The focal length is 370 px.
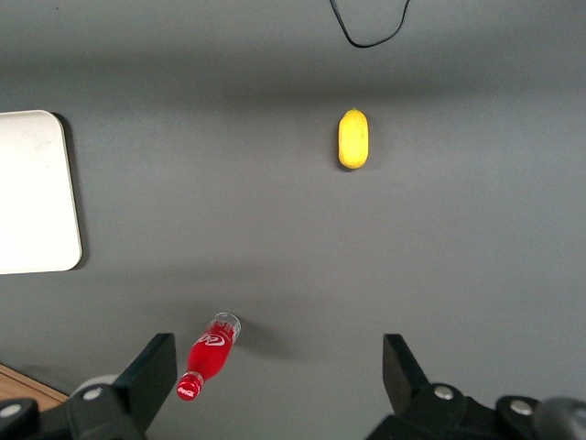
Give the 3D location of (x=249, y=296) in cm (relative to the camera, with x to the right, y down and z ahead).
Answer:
(-8.1, 13.1, 60.0)

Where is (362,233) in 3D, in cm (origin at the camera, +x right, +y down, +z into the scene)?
(10.1, 2.5, 57.7)

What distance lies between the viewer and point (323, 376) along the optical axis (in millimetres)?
615

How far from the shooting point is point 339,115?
21.84 inches

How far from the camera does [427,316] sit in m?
0.596

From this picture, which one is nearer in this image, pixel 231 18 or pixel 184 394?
pixel 184 394

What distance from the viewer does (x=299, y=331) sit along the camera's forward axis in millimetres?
604

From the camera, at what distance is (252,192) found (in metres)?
0.575

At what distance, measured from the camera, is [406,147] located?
0.557 metres

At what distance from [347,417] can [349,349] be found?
0.409ft

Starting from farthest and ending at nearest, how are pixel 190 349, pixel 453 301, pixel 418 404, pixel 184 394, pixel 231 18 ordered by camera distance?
pixel 190 349
pixel 453 301
pixel 231 18
pixel 184 394
pixel 418 404

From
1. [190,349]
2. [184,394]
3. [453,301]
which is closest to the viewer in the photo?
[184,394]

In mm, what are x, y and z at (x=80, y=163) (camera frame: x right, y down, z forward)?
(-346, -85, 579)

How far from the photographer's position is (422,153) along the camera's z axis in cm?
55.7

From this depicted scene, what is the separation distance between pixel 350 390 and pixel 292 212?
1.045 feet

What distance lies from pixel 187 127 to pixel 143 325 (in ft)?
1.112

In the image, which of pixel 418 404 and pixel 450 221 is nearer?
pixel 418 404

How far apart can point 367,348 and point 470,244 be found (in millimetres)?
238

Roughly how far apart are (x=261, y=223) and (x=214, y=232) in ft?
0.254

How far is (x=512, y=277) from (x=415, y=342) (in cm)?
18.8

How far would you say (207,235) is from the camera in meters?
0.587

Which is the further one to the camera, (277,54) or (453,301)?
(453,301)

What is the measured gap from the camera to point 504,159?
0.556 meters
